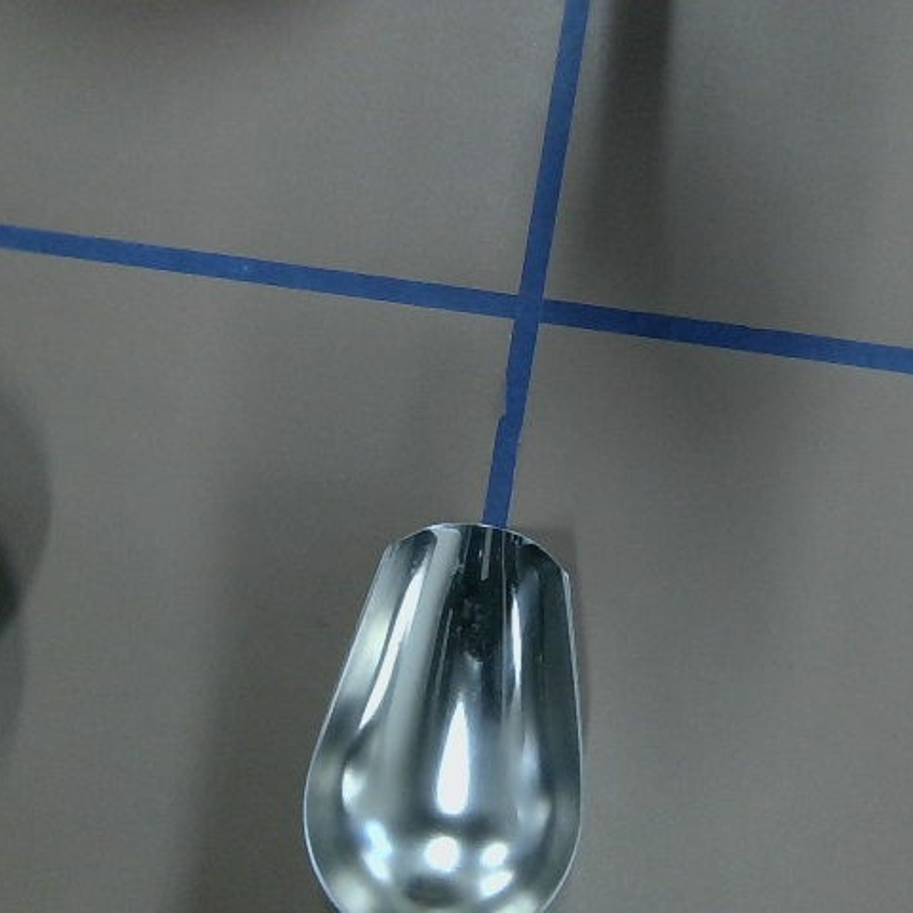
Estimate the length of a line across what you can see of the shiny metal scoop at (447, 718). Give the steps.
Real size ≈ 9.5 cm
Edges: (326, 718), (579, 718)
Size in the image = 579 - 326 = 253 px
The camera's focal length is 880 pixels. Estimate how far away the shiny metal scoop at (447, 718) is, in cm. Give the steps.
Depth = focal length × real size / size in the image = 880 × 9.5 / 253 = 33.0 cm
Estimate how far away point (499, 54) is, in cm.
36.3
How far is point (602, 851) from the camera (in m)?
0.342
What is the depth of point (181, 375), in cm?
36.3
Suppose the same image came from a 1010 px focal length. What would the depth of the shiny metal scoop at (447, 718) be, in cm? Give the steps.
Depth = focal length × real size / size in the image = 1010 × 9.5 / 253 = 37.9 cm
